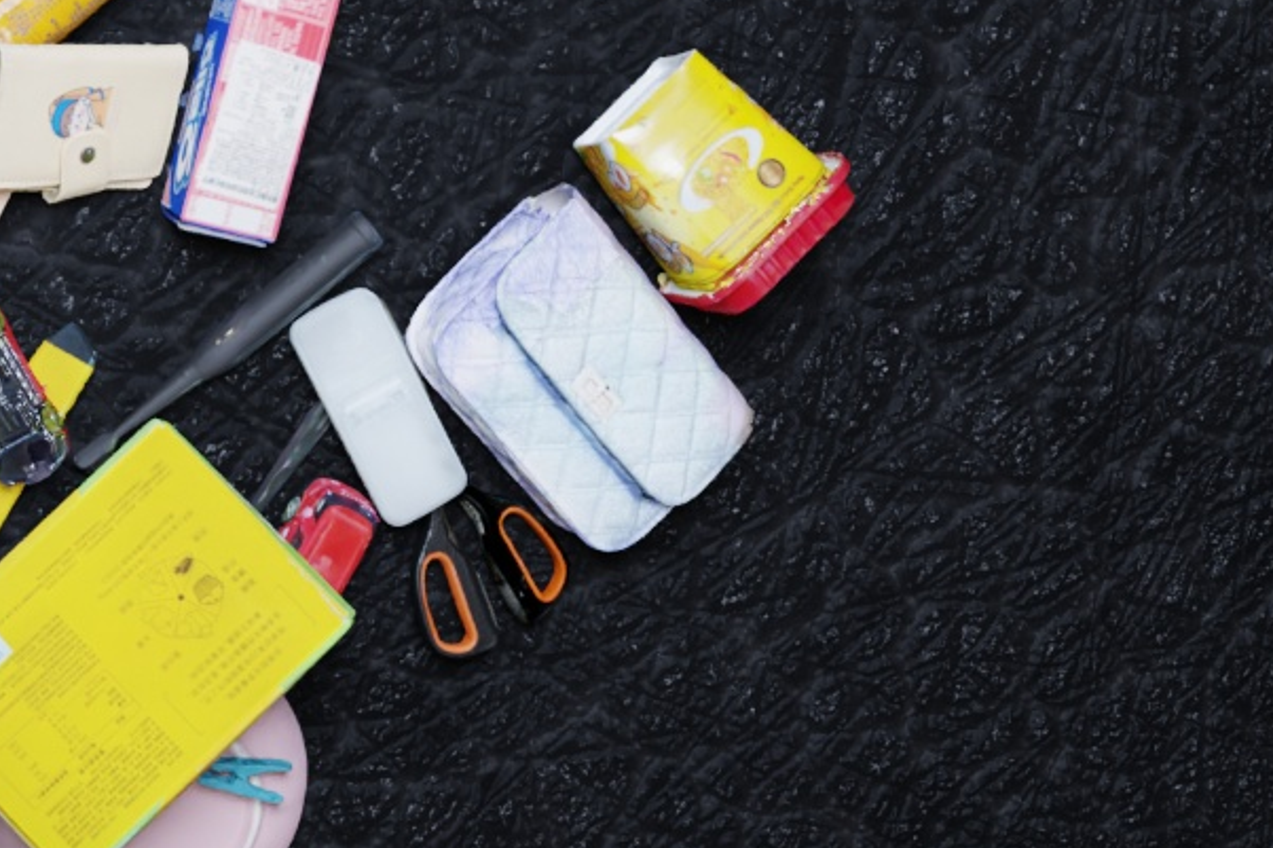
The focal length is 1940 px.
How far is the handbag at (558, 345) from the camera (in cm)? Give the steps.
Edge pixels: (472, 248), (692, 500)
True span across the line of sight ≈ 19.4 cm
Span in pixels = √((692 − 472)² + (500 − 248)²) = 335 px
Distance from the camera = focal length × true span / span in pixels = 1940 × 19.4 / 335 = 112.3 cm
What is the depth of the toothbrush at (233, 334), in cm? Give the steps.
Edge pixels: (83, 469), (374, 224)
True span across the line of sight ≈ 21.3 cm
Span in pixels = √((374 − 83)² + (469 − 224)²) = 380 px
Distance from the camera = focal length × true span / span in pixels = 1940 × 21.3 / 380 = 108.7 cm
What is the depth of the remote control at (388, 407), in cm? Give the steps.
Edge pixels: (326, 300), (432, 512)
True span across the line of sight ≈ 13.5 cm
Span in pixels = √((432 − 326)² + (512 − 300)²) = 237 px
Distance from the camera = focal length × true span / span in pixels = 1940 × 13.5 / 237 = 110.5 cm
